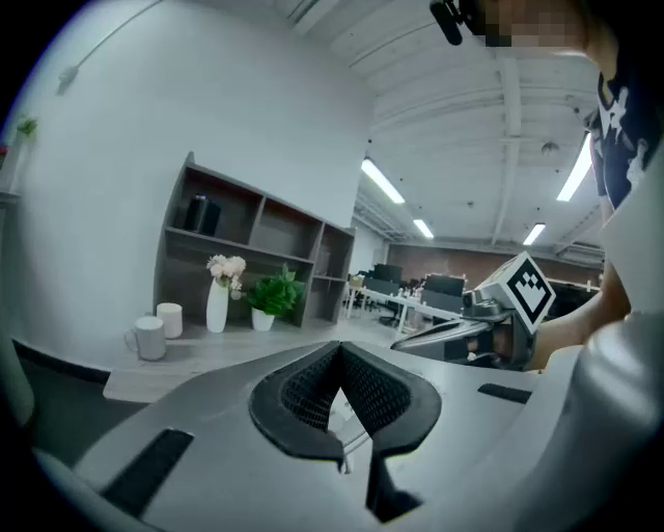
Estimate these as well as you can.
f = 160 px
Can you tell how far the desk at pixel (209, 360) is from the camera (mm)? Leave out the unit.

332

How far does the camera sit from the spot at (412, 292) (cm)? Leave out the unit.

269.8

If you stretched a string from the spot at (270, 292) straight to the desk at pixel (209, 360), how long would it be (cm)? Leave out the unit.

30.6

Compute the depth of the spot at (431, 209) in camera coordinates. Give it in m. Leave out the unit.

3.252

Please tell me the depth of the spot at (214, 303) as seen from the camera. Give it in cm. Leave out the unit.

47.2

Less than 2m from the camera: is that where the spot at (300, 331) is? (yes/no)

yes

